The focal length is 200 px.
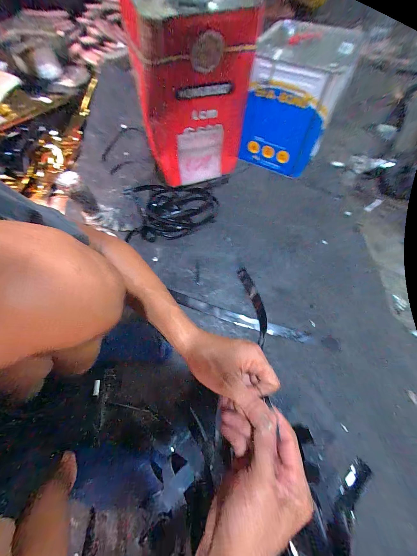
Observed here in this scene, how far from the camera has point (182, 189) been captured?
2.081 ft

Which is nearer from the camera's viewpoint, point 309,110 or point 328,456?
point 328,456

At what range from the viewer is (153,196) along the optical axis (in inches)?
24.99

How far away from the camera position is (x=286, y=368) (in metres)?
0.454

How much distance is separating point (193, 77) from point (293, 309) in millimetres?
573

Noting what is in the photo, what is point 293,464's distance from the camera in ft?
0.622

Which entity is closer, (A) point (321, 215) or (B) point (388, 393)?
(B) point (388, 393)

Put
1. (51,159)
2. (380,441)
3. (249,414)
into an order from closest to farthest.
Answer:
(249,414)
(380,441)
(51,159)

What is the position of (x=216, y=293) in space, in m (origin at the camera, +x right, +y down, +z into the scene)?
(0.023, 0.043, 0.536)

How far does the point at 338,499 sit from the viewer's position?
1.173ft

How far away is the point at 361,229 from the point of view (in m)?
0.558

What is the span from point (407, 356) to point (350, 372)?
0.125 metres

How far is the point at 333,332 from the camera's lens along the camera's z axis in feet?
1.539

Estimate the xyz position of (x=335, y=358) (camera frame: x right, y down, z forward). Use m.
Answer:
(0.287, 0.184, 0.450)

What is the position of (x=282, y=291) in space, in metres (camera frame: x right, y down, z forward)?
(0.194, 0.035, 0.517)

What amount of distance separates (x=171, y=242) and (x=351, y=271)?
49.0cm

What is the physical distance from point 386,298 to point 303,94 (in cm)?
53.5

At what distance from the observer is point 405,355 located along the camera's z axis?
43.4 centimetres

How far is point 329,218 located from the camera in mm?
568

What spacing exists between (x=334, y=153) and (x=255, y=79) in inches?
15.90

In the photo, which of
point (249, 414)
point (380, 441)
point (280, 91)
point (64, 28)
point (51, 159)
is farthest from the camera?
point (64, 28)

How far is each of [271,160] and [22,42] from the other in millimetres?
1154

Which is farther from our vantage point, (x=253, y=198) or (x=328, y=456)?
(x=253, y=198)
